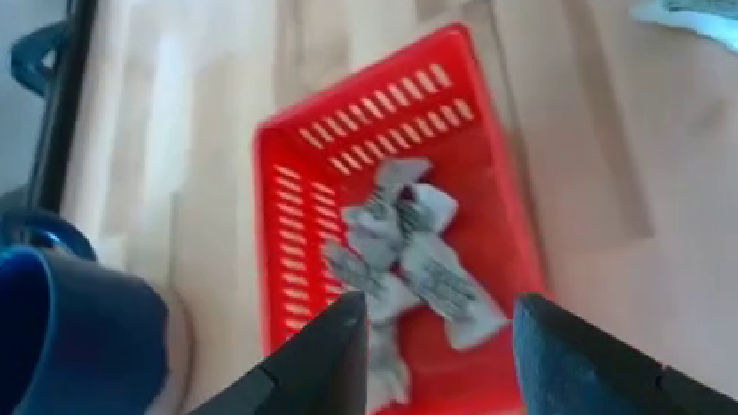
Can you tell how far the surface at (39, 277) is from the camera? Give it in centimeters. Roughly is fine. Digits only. 31
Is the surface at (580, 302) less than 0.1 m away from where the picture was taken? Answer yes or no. No
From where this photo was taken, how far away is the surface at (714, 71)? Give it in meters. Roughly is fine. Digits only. 0.23
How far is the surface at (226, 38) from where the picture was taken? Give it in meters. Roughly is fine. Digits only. 0.42
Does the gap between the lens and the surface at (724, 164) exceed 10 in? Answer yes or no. No
